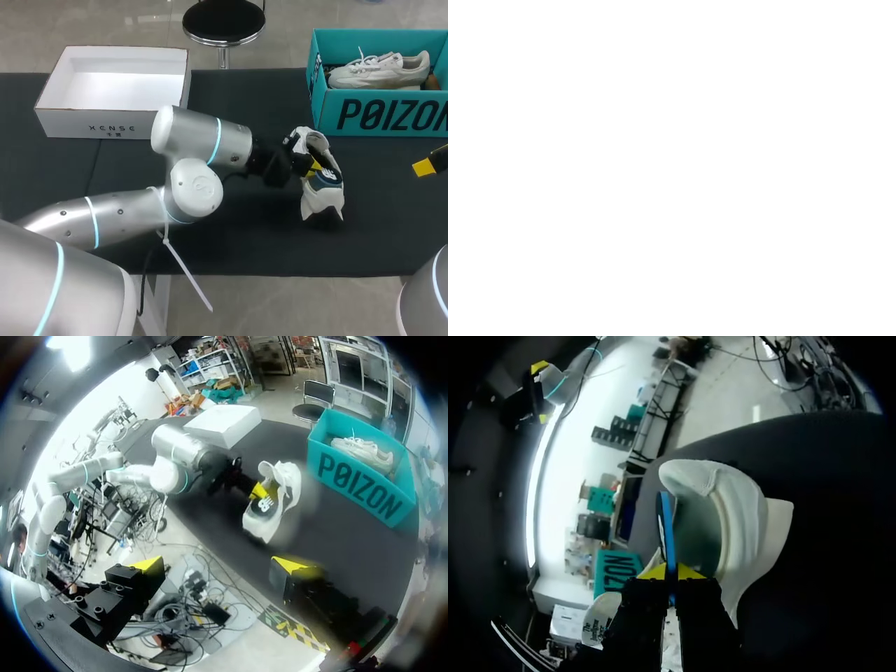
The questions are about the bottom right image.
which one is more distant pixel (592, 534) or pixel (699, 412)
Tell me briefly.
Probably pixel (592, 534).
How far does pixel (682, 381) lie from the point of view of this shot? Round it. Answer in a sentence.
I'd estimate 2.7 meters.
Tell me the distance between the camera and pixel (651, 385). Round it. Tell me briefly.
About 2.2 meters from the camera.
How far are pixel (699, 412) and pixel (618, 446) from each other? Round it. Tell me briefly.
Best guess: 1.5 meters.
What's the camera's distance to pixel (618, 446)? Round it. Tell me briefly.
Roughly 2.3 meters.
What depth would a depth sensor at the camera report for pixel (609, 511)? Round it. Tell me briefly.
Depth: 2.4 meters.
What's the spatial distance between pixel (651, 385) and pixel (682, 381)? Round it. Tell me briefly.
1.0 meters
